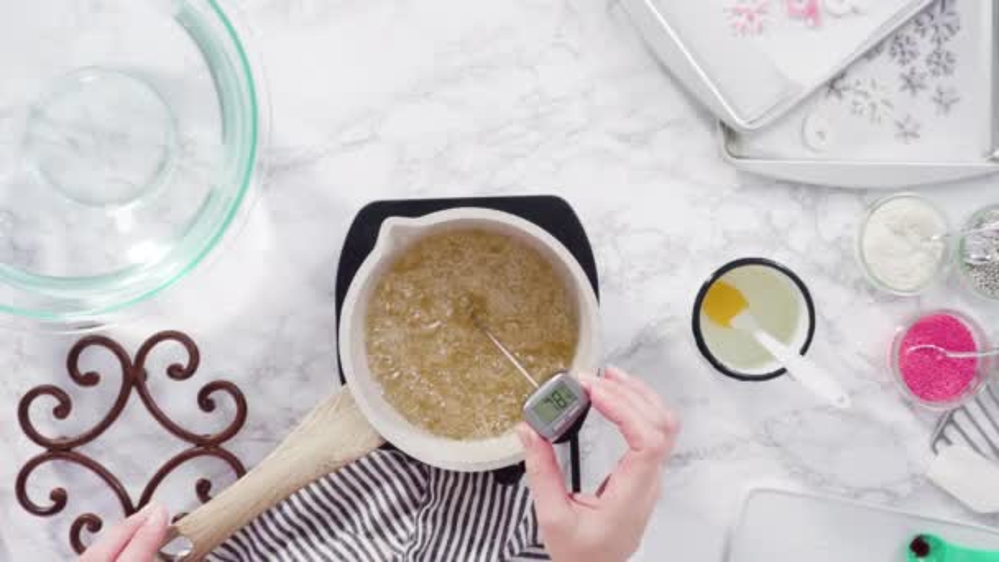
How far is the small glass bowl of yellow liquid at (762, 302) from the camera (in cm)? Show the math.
Opposite edges: (690, 319), (816, 319)
Actual span ≈ 12.2 cm
Span in the image = 816 - 690 = 126 px
Focal length ≈ 940 px
Distance from the camera = focal length × actual span / span in the image = 940 × 12.2 / 126 = 91.0 cm
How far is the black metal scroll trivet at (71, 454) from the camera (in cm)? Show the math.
Opposite edges: (17, 420), (246, 420)
Actual span ≈ 22.1 cm
Span in the image = 246 - 17 = 229 px
Distance from the camera = focal length × actual span / span in the image = 940 × 22.1 / 229 = 90.7 cm
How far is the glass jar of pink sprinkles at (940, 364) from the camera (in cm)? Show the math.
Opposite edges: (940, 309), (940, 408)
Actual span ≈ 9.8 cm
Span in the image = 408 - 309 = 99 px
Distance from the camera = focal length × actual span / span in the image = 940 × 9.8 / 99 = 93.1 cm
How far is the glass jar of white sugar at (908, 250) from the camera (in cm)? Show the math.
Opposite edges: (903, 193), (903, 295)
Actual span ≈ 10.0 cm
Span in the image = 295 - 193 = 102 px
Distance from the camera = focal length × actual span / span in the image = 940 × 10.0 / 102 = 92.2 cm
